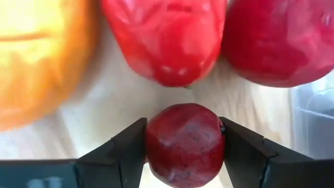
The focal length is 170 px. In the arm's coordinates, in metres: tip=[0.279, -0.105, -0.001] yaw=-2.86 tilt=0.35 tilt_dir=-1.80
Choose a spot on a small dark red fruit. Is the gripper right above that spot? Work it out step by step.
Small dark red fruit: at (185, 143)
Going straight down, the gripper lands at: (183, 125)
Offset right in the picture: about -0.006 m
Offset up in the picture: about -0.003 m
Picture right, in the arm's axes = (cos(yaw), sin(yaw)) = (cos(-2.86), sin(-2.86)) = (-0.961, -0.278)
Picture up, in the arm's axes = (-sin(yaw), cos(yaw)) = (0.278, -0.961)
Move = offset right * picture right + offset up * picture up = -0.006 * (-0.961, -0.278) + (-0.003) * (0.278, -0.961) = (0.005, 0.005) m
New position = tip + move = (0.279, -0.105) + (0.005, 0.005) = (0.284, -0.100) m
Distance to move = sqrt(0.005^2 + 0.005^2) = 0.007 m
Lined up (within 0.02 m)? 0.007 < 0.02, so yes
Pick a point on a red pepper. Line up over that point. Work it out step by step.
Red pepper: at (167, 39)
Going straight down, the gripper lands at: (183, 125)
Offset right in the picture: about -0.017 m
Offset up in the picture: about 0.046 m
Picture right, in the arm's axes = (cos(yaw), sin(yaw)) = (cos(-2.86), sin(-2.86)) = (-0.961, -0.278)
Picture up, in the arm's axes = (-sin(yaw), cos(yaw)) = (0.278, -0.961)
Move = offset right * picture right + offset up * picture up = -0.017 * (-0.961, -0.278) + 0.046 * (0.278, -0.961) = (0.029, -0.039) m
New position = tip + move = (0.279, -0.105) + (0.029, -0.039) = (0.308, -0.144) m
Distance to move = sqrt(0.029^2 + (-0.039)^2) = 0.049 m
Already lined up (within 0.02 m)? 0.049 >= 0.02, so no
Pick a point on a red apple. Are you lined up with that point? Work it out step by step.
Red apple: at (280, 42)
Going straight down, the gripper lands at: (183, 125)
Offset right in the picture: about 0.038 m
Offset up in the picture: about 0.046 m
Picture right, in the arm's axes = (cos(yaw), sin(yaw)) = (cos(-2.86), sin(-2.86)) = (-0.961, -0.278)
Picture up, in the arm's axes = (-sin(yaw), cos(yaw)) = (0.278, -0.961)
Move = offset right * picture right + offset up * picture up = 0.038 * (-0.961, -0.278) + 0.046 * (0.278, -0.961) = (-0.024, -0.055) m
New position = tip + move = (0.279, -0.105) + (-0.024, -0.055) = (0.255, -0.160) m
Distance to move = sqrt((-0.024)^2 + (-0.055)^2) = 0.060 m
Lined up (within 0.02 m)? 0.060 >= 0.02, so no
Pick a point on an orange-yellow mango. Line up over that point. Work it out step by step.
Orange-yellow mango: at (42, 57)
Going straight down, the gripper lands at: (183, 125)
Offset right in the picture: about -0.066 m
Offset up in the picture: about 0.037 m
Picture right, in the arm's axes = (cos(yaw), sin(yaw)) = (cos(-2.86), sin(-2.86)) = (-0.961, -0.278)
Picture up, in the arm's axes = (-sin(yaw), cos(yaw)) = (0.278, -0.961)
Move = offset right * picture right + offset up * picture up = -0.066 * (-0.961, -0.278) + 0.037 * (0.278, -0.961) = (0.074, -0.017) m
New position = tip + move = (0.279, -0.105) + (0.074, -0.017) = (0.353, -0.122) m
Distance to move = sqrt(0.074^2 + (-0.017)^2) = 0.076 m
Already lined up (within 0.02 m)? 0.076 >= 0.02, so no
